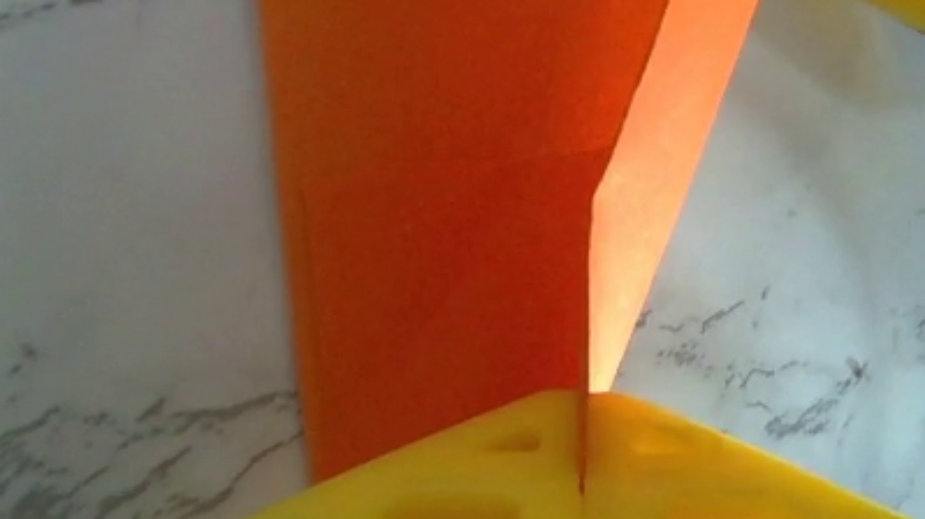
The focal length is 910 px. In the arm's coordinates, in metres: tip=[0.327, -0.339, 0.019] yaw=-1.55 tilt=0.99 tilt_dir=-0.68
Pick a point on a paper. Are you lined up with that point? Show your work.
Paper: pixel (462, 28)
Going straight down, the gripper lands at: (535, 436)
Gap right in the image ≈ -0.013 m
Gap up in the image ≈ 0.043 m
Image right, in the arm's axes = (cos(yaw), sin(yaw)) = (cos(-1.55), sin(-1.55)) = (0.021, -1.000)
Image up, in the arm's axes = (-sin(yaw), cos(yaw)) = (1.000, 0.021)
Move = gap right × image right + gap up × image up = -0.013 × (0.021, -1.000) + 0.043 × (1.000, 0.021) = (0.043, 0.014) m
Goal = tip + move = (0.327, -0.339) + (0.043, 0.014) = (0.370, -0.325) m
Length of the move = √(0.043² + 0.014²) = 0.045 m
Lined up (within 0.02 m)? 0.045 ≥ 0.02, so no
